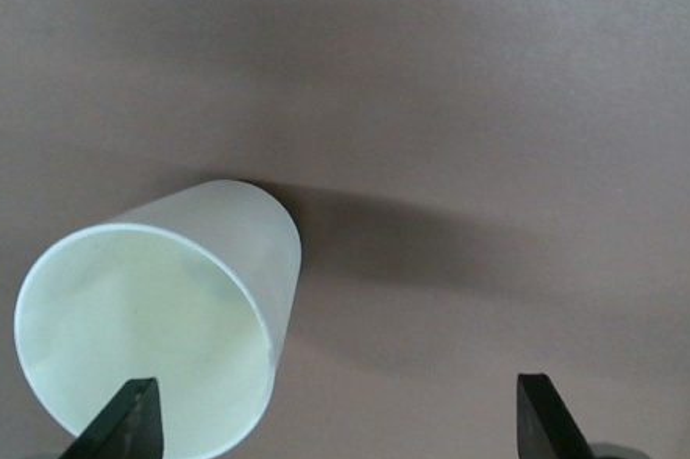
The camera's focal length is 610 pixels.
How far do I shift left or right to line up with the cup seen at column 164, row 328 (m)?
Left: 0.067 meters
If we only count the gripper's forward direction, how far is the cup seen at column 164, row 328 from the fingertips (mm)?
58 millimeters
